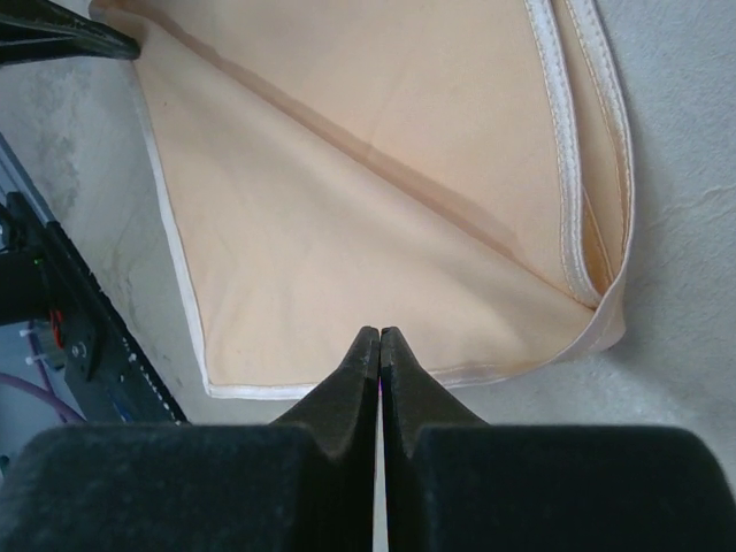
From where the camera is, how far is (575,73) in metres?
0.15

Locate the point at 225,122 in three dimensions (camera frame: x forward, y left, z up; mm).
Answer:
(271, 76, 82)

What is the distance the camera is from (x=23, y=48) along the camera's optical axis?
0.847ft

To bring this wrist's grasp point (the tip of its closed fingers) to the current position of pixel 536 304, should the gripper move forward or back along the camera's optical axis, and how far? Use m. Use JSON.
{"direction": "forward", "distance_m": 0.022}

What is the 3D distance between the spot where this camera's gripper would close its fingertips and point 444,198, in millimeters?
68

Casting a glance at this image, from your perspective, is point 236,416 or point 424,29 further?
point 236,416

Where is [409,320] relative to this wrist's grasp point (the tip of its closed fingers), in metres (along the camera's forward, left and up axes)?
(0.061, -0.014, -0.001)

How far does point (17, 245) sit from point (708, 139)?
558 mm

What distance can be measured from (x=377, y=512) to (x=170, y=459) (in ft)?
0.11

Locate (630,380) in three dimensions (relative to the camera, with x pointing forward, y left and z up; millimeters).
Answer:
(159, -86, -34)

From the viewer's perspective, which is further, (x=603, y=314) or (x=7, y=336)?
(x=7, y=336)

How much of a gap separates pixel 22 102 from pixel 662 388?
21.39 inches

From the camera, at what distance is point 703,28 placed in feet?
0.43

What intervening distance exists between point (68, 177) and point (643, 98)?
431 mm

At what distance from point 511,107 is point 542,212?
37 millimetres

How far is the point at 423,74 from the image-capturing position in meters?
0.19

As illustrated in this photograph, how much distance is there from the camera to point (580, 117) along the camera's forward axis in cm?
15.4

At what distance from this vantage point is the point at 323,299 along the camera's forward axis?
24.3 cm

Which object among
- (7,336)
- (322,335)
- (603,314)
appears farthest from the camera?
(7,336)

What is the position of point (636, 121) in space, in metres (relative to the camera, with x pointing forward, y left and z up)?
(0.145, -0.080, 0.046)

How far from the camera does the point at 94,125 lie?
373 millimetres

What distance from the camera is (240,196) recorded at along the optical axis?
0.894ft

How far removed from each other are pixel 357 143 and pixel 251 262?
0.323 ft

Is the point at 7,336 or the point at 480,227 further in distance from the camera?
the point at 7,336

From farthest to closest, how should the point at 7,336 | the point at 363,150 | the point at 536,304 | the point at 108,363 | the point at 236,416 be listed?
the point at 7,336
the point at 108,363
the point at 236,416
the point at 363,150
the point at 536,304

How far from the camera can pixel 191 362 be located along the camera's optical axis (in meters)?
0.34

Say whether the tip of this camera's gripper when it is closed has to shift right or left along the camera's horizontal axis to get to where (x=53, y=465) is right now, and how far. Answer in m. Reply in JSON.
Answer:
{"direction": "left", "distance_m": 0.024}
